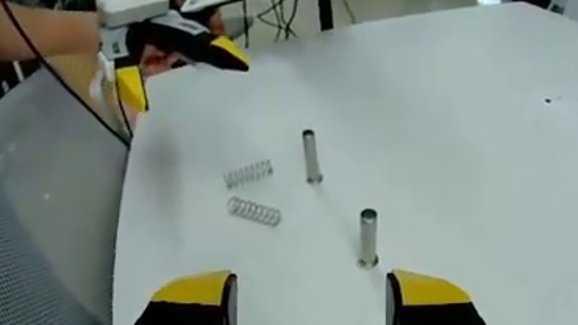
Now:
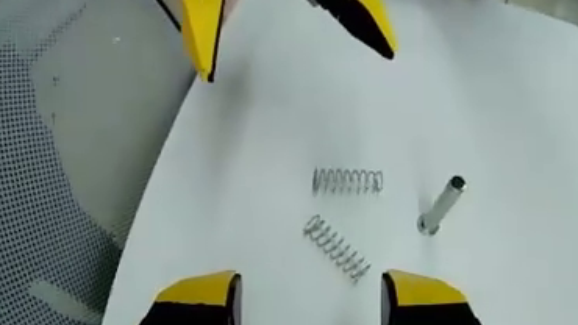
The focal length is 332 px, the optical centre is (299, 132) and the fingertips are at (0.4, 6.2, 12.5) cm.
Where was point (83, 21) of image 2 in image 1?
[37, 136]
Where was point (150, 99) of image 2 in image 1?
[98, 188]
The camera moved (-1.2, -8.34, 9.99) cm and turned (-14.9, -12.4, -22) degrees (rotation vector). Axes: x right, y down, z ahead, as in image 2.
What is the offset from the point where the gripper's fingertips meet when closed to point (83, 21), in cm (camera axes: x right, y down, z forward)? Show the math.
Same point in image 1: (37, 136)
Lens distortion: too large to triangulate
Depth ≈ 22.2 cm
Right of the camera ≈ -17.9 cm
Down from the camera ≈ -9.2 cm
Offset = (right, down, depth) − fingertips = (-17.9, -9.2, 22.2) − (0.4, 6.2, 12.5) = (-18.3, -15.4, 9.7) cm
Would closing now pinch that exact spot? no
